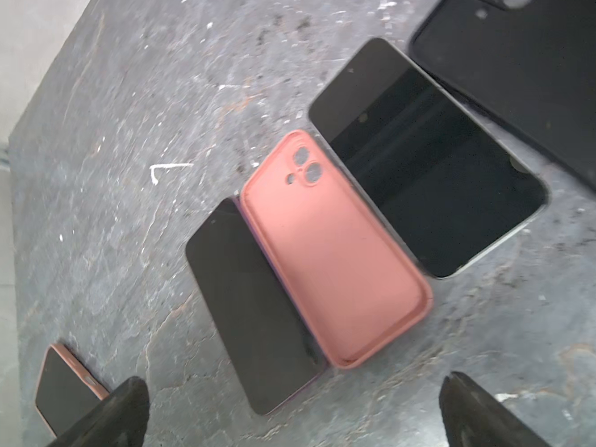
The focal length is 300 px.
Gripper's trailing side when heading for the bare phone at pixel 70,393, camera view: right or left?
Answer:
right
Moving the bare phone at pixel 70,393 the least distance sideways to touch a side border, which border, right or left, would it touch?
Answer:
left
